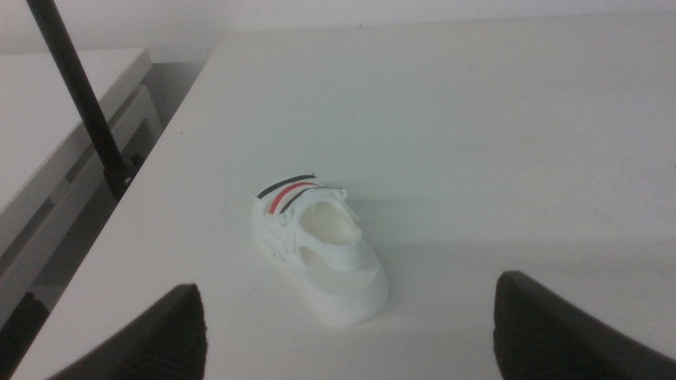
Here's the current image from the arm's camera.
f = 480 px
Operator: Should the end effector go left or right so it's aligned with the shoe seen at (318, 257)?
Robot: Easy: left.
Operator: Camera-to-shoe seen at (318, 257) range, in cm?
Robot: Roughly 26.1 centimetres.
